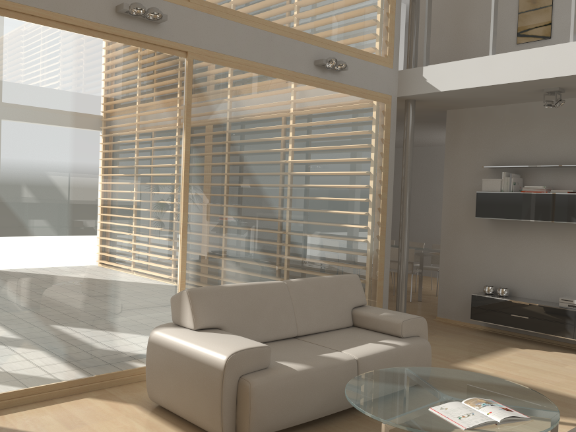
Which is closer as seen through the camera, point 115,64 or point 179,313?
point 179,313

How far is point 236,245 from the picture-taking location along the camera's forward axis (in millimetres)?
5216

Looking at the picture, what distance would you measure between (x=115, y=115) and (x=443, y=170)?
8.64 m

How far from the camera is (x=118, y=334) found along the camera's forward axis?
4.53m

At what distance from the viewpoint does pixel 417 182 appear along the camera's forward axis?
1229cm

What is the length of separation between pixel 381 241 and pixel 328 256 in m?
0.87

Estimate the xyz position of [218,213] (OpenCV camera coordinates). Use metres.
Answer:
(-0.60, -0.02, 5.07)

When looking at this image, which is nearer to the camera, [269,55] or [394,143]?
[269,55]

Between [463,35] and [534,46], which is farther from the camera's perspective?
[463,35]

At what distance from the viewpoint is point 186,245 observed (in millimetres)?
4867

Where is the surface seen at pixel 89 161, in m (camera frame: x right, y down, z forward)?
(-1.45, -0.40, 4.31)

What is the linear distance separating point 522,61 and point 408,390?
3.61 m

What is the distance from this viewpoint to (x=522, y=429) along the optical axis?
2.90 m

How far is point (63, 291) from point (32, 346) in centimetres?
42

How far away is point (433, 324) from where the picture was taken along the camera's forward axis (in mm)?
7238

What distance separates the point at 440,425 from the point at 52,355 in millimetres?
2752

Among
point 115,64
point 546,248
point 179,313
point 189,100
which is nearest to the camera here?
point 179,313

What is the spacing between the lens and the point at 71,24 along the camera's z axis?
4.18 metres

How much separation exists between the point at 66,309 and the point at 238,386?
1.55 meters

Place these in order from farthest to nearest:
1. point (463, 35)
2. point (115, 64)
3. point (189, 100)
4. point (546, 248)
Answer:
1. point (463, 35)
2. point (546, 248)
3. point (189, 100)
4. point (115, 64)

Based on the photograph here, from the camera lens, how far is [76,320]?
14.1 ft

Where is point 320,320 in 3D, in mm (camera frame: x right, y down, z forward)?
(263, 828, 4642)

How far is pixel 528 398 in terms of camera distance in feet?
11.1
